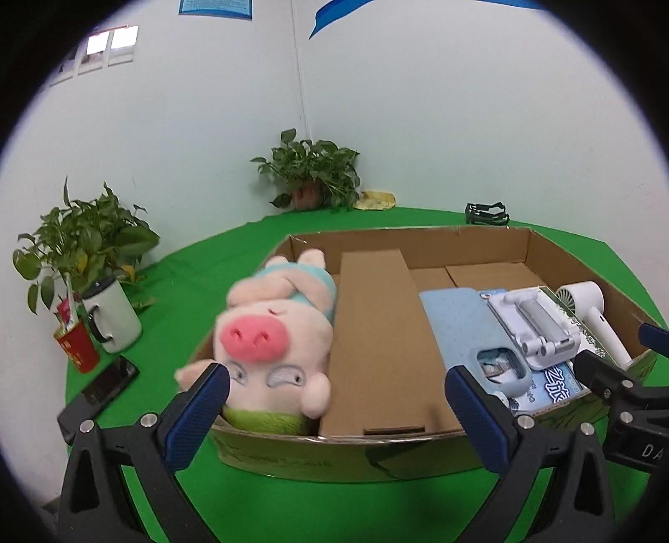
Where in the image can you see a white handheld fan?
[594, 318]

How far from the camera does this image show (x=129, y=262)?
52.5 centimetres

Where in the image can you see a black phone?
(100, 389)

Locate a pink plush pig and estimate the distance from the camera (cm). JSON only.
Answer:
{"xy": [276, 330], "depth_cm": 15.3}

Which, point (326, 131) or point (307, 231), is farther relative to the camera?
point (326, 131)

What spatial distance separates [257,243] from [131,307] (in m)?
0.463

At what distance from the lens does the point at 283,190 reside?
1.214 metres

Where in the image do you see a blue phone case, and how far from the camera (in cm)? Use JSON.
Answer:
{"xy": [464, 322], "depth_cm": 21.6}

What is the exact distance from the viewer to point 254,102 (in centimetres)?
92.2

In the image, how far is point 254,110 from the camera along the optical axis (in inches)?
36.91

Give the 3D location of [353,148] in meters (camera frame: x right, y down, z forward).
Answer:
(0.076, -0.652, 1.087)

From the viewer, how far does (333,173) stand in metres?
1.042

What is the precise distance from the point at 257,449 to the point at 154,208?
95.2 centimetres

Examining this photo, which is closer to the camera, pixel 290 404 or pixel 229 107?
pixel 290 404

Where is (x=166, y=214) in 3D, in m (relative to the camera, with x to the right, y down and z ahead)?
(-0.644, -0.271, 0.781)

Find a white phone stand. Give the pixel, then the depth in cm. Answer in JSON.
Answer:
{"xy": [531, 322], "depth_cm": 18.7}

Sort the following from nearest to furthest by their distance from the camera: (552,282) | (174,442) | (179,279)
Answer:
1. (174,442)
2. (552,282)
3. (179,279)

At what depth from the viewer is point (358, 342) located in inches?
7.43

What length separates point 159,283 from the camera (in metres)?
0.562

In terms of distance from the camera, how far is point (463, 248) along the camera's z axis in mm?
412

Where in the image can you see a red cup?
[77, 347]

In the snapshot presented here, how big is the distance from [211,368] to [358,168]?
119.6 centimetres

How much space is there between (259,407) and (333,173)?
106.2 cm
